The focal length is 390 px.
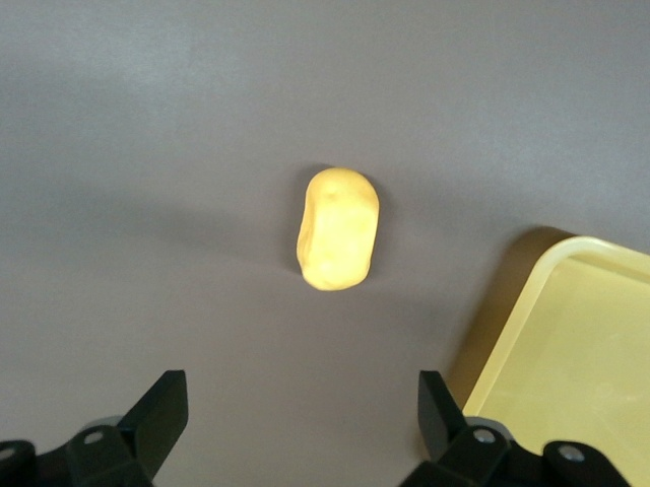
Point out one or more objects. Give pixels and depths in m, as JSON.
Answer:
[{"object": "tray", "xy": [528, 304], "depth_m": 0.327}, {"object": "potato", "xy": [338, 228], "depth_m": 0.294}]

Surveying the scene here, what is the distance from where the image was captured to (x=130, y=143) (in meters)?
0.315

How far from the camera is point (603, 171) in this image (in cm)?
31.2

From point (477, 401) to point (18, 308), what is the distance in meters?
0.432

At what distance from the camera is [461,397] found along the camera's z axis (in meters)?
0.373

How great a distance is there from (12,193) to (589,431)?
57.1cm

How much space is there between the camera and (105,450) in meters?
0.098

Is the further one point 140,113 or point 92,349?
point 92,349

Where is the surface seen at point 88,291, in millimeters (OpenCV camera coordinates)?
(-216, 40, 353)

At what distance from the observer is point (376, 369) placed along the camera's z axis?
0.369 m

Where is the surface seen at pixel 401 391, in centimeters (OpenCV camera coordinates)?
(7.0, 13.7, 37.4)

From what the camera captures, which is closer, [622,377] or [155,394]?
[155,394]

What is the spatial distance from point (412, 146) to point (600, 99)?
0.145 metres

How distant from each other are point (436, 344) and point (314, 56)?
26.5cm

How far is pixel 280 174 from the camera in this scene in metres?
0.320

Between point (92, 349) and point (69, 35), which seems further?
point (92, 349)

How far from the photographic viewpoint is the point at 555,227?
0.326m

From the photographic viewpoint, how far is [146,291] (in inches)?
13.85
